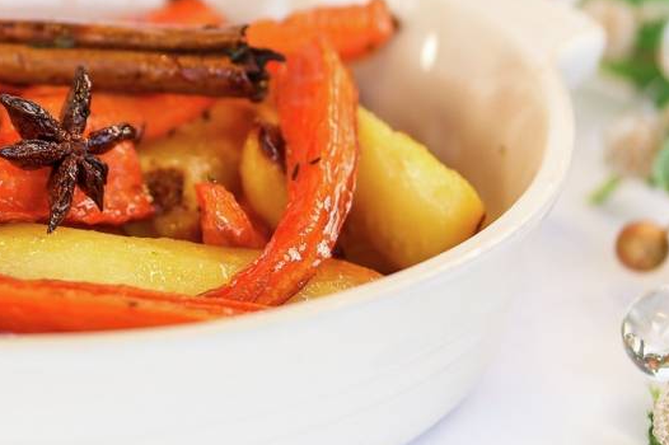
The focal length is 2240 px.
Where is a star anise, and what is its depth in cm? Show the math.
Pixel: (64, 146)
Edge pixels: (28, 99), (102, 210)
Apparent span = sqrt((102 - 28)**2 + (210 - 99)**2) = 133 px
Actual span ~ 2.4 cm
Distance from the camera = focal length * actual span / apparent span = 2240 * 2.4 / 133 = 40.4 cm
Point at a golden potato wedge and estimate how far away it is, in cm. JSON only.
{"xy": [98, 258], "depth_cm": 40.0}
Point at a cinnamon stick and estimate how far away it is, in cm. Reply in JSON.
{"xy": [48, 64], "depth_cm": 45.2}
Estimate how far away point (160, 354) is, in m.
0.346
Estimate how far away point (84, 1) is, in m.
0.511
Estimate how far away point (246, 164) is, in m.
0.437
